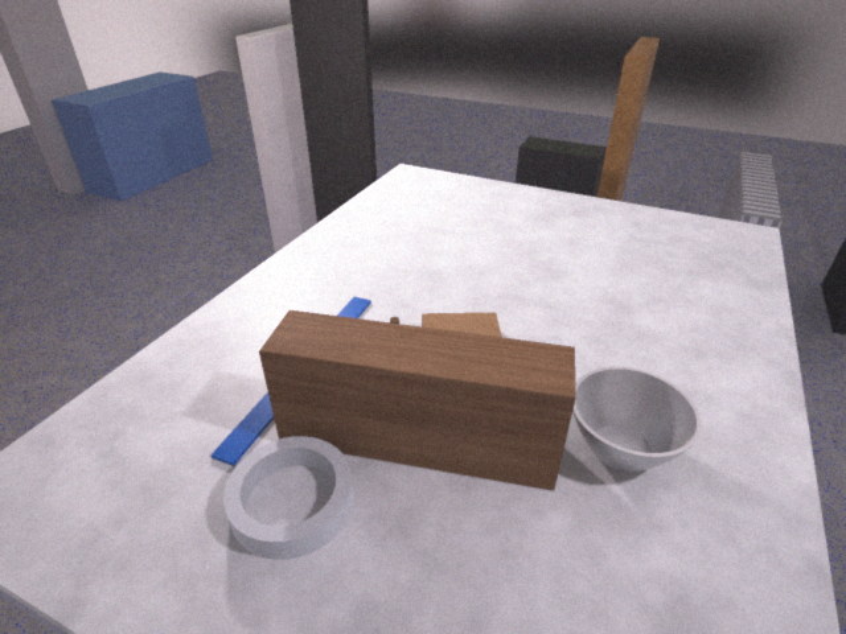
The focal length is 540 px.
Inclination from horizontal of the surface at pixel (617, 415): 58°
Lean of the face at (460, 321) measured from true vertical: 90°
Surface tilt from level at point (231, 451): 1°
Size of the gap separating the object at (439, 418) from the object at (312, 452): 6 millimeters
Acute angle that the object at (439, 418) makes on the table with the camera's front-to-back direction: 78°
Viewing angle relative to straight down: 54°
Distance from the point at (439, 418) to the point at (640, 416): 205 millimeters
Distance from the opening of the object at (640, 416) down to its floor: 50 millimeters
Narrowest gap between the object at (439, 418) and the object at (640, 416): 6 millimeters
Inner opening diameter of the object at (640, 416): 100 millimeters
